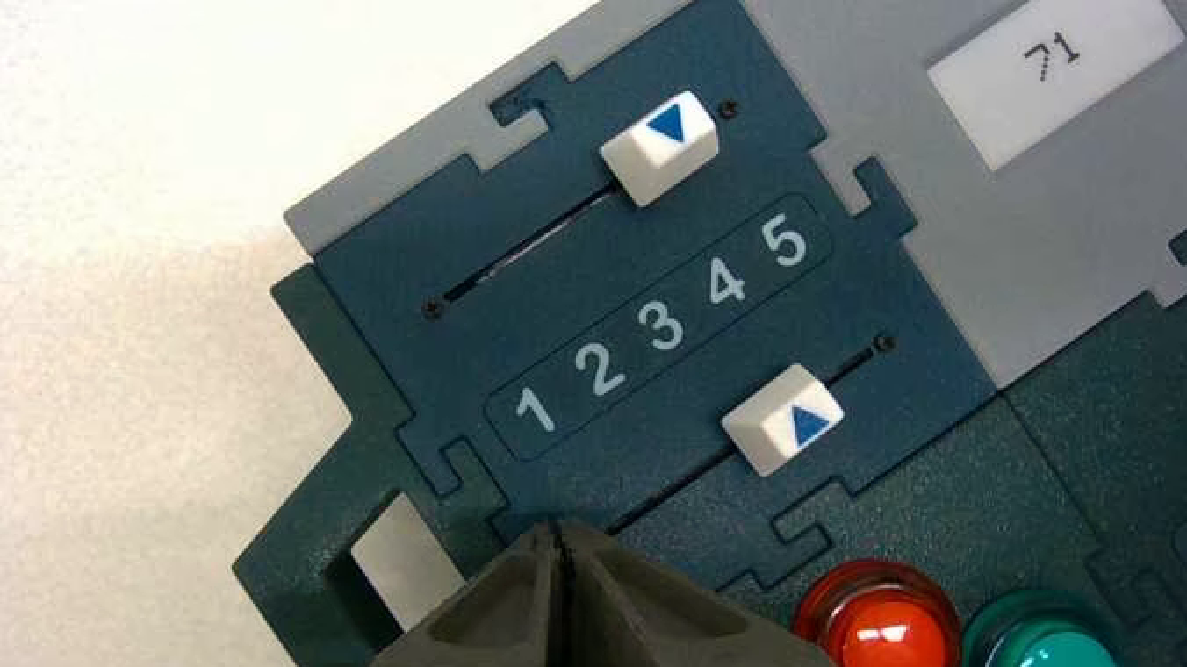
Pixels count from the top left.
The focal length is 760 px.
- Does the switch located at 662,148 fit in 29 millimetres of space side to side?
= yes
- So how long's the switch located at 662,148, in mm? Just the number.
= 18
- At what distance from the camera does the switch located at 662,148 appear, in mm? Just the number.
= 129
